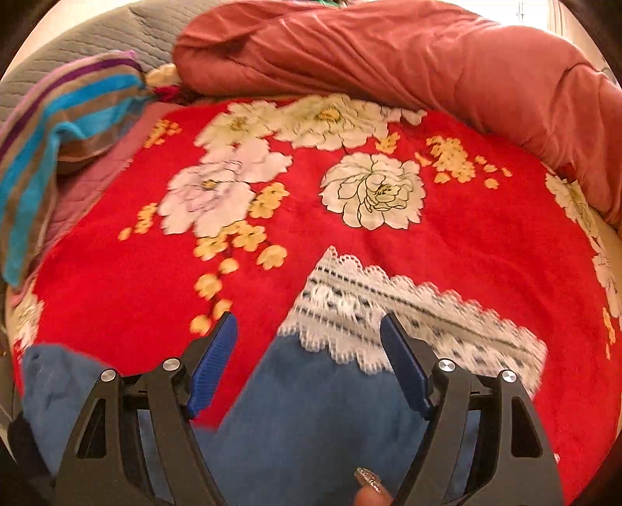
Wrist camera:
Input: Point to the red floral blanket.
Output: <467, 234>
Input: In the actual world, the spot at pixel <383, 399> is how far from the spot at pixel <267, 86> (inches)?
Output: approximately 20.8 inches
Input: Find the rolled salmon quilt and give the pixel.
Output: <389, 59>
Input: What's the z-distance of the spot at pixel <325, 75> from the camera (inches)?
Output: approximately 12.8 inches
